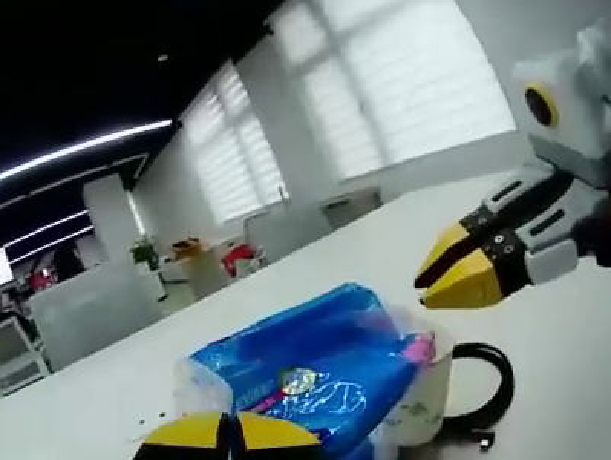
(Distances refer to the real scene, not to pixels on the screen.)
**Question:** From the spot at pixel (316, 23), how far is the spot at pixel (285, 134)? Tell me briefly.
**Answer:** approx 1.17 m

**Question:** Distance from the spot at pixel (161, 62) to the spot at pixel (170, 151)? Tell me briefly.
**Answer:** ~2.12 m

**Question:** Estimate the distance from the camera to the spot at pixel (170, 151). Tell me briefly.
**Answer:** About 4.80 m from the camera.

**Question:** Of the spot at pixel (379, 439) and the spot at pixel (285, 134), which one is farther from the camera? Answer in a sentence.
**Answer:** The spot at pixel (285, 134), it's more distant.

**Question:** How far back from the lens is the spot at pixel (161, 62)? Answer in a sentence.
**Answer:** Its depth is about 2.87 m.

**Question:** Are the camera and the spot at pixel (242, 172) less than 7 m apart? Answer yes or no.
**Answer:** Yes

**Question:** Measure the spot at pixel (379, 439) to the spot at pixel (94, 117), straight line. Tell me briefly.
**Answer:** Approximately 4.12 m.

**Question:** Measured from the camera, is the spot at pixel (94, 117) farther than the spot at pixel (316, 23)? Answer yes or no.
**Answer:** Yes

